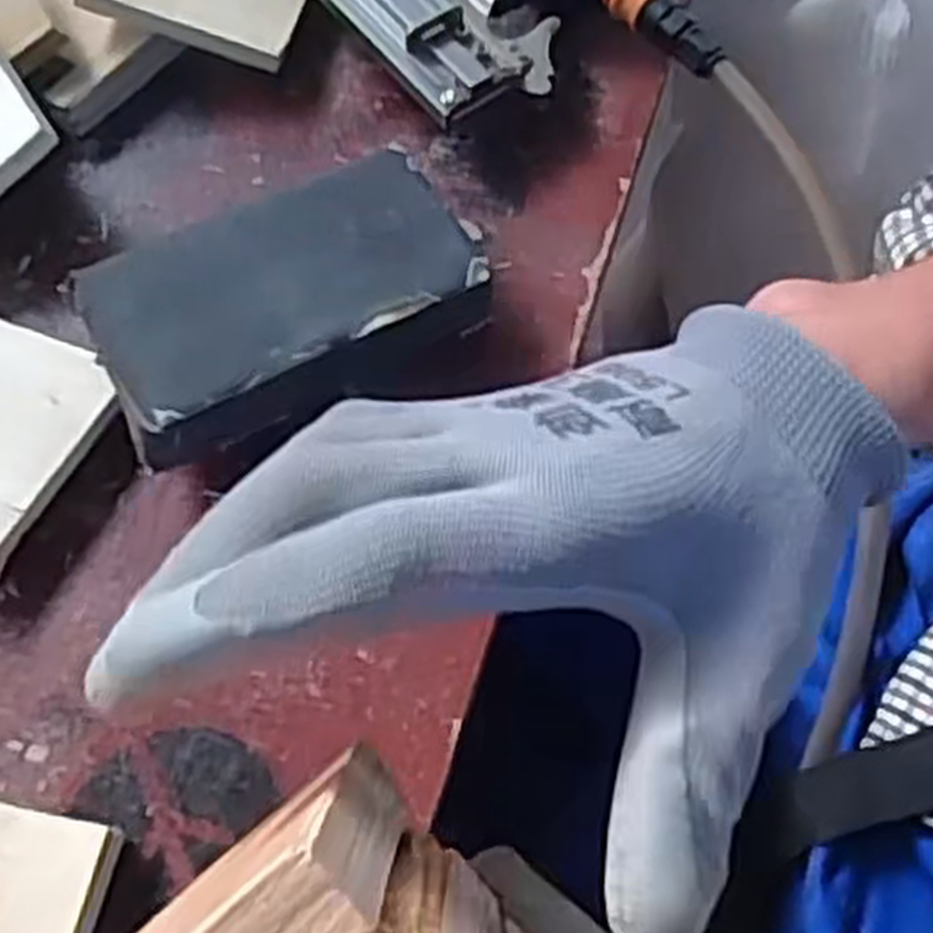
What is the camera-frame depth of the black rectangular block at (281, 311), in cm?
43.1
